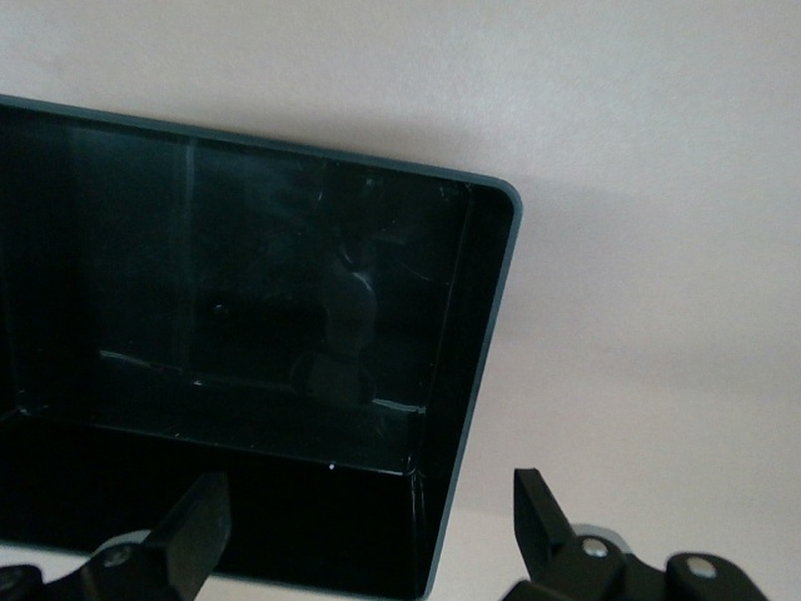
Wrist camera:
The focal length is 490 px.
<question>Tell the distance of the fingers tips to the box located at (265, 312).</question>
<answer>The separation between the fingertips and the box measures 7.6 inches.</answer>
